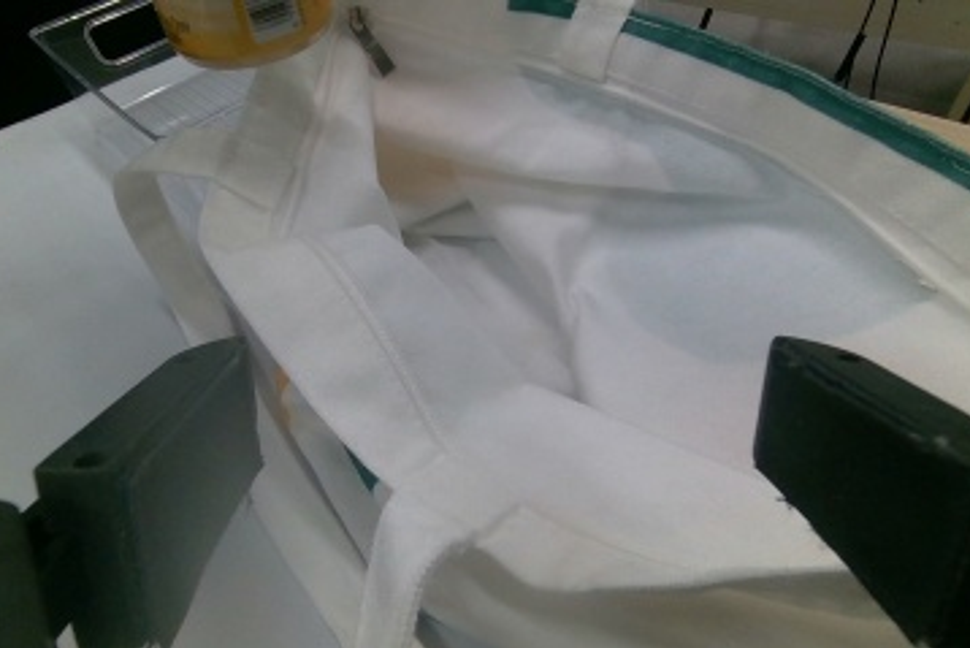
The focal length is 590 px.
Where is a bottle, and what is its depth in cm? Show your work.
Position in the image: (226, 33)
Opposite edges: (166, 33), (321, 33)
Size in pixels = 321 - 166 = 155 px
True size: about 5.6 cm
Distance = focal length * true size / size in pixels = 590 * 5.6 / 155 = 21.3 cm
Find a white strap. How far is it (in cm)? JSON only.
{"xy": [597, 47], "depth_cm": 23.9}
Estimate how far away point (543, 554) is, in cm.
14.3
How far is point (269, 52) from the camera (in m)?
0.21
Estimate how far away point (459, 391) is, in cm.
18.8
